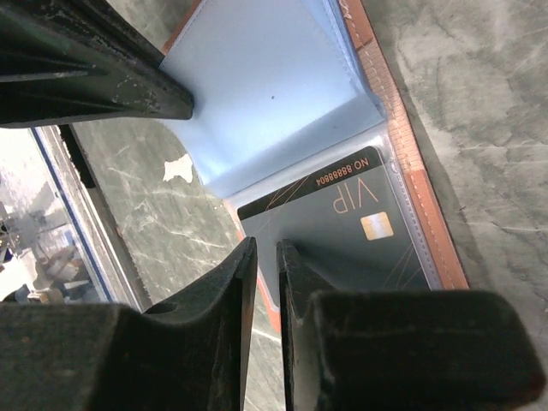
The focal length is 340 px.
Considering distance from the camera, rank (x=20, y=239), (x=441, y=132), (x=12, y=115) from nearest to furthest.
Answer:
1. (x=441, y=132)
2. (x=12, y=115)
3. (x=20, y=239)

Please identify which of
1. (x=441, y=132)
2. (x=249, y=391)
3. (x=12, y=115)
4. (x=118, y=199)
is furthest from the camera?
(x=118, y=199)

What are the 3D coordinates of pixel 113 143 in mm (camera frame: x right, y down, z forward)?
(-125, -45, 250)

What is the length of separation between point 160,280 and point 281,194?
166 mm

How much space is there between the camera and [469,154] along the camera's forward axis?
100mm

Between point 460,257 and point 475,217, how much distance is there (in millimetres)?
15

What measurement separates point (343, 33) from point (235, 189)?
0.083m

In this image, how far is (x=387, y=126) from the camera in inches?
4.29

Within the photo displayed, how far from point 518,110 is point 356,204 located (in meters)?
0.054

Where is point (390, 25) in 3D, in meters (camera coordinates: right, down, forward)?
(0.034, -0.055, 0.103)

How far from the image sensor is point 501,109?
0.300 feet

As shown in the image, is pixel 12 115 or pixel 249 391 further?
pixel 249 391

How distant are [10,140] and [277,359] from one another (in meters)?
0.466

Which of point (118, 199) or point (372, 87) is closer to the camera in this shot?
point (372, 87)

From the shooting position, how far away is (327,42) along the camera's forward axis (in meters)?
0.107

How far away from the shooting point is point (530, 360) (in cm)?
3.5

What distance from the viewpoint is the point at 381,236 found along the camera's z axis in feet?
0.384

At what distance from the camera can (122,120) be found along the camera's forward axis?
230 millimetres

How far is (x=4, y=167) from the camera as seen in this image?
50.9 cm

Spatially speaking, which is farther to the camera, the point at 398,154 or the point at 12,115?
the point at 12,115

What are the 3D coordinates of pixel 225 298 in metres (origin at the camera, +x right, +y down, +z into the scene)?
(-0.014, 0.024, 0.086)

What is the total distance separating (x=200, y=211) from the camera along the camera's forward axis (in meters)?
0.200

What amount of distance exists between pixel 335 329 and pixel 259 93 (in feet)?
0.349
